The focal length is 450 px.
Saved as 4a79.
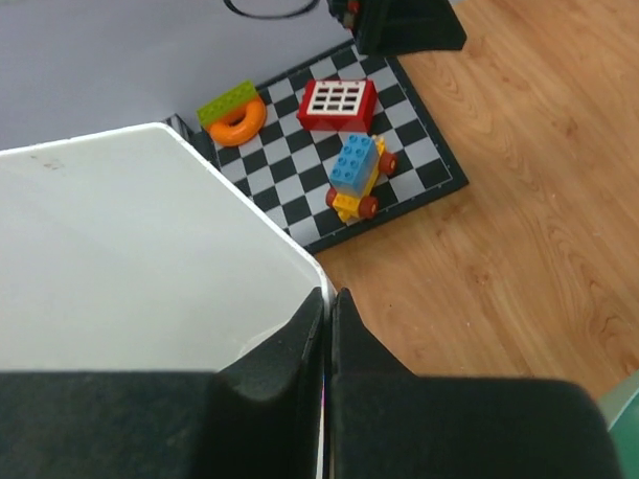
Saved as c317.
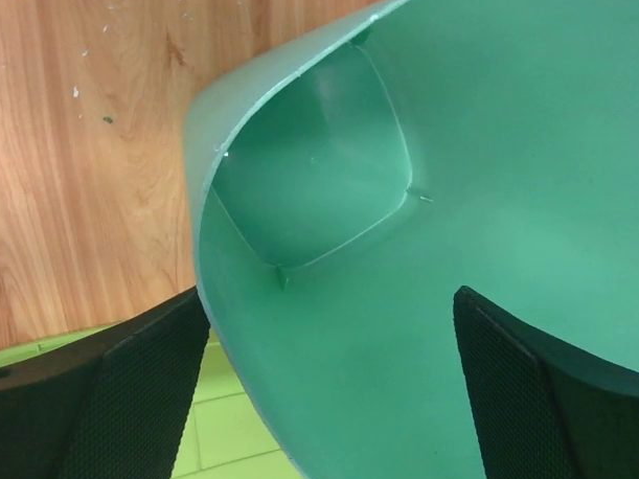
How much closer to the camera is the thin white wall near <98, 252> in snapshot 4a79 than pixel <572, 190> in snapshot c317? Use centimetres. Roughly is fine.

4 cm

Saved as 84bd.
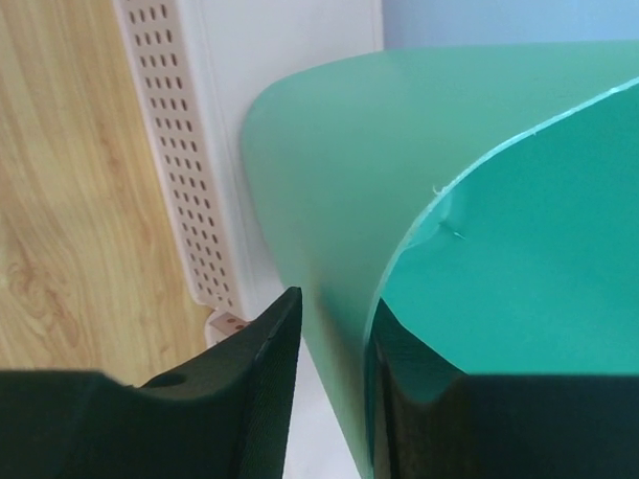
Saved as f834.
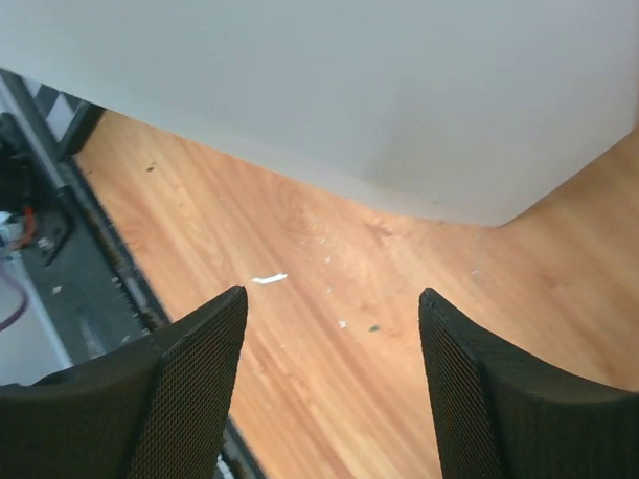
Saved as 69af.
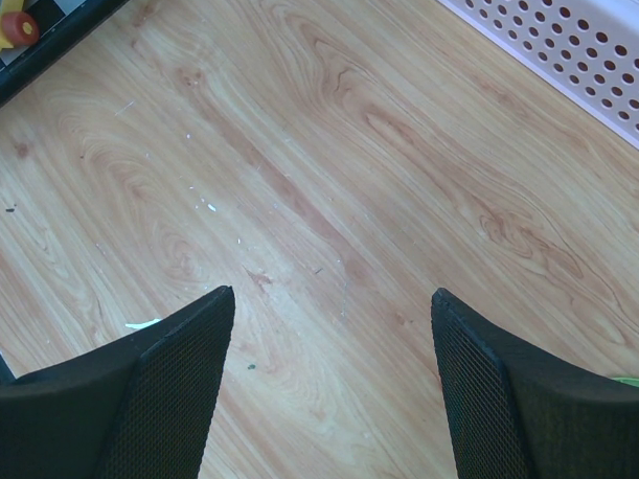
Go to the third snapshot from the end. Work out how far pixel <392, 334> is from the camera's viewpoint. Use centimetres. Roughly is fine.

10 cm

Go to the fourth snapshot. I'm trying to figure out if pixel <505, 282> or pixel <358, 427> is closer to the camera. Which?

pixel <505, 282>

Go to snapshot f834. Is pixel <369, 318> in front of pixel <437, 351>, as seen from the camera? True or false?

false

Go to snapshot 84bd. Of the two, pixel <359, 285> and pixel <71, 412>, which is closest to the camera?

pixel <71, 412>

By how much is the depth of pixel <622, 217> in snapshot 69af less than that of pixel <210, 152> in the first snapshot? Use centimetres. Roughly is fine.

42 cm

